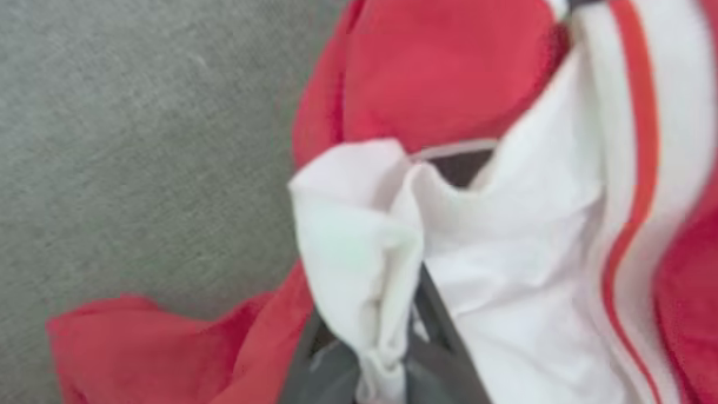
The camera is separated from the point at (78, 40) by sixteen centimetres.
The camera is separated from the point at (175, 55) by sixteen centimetres.
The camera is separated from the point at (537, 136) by ten centimetres.
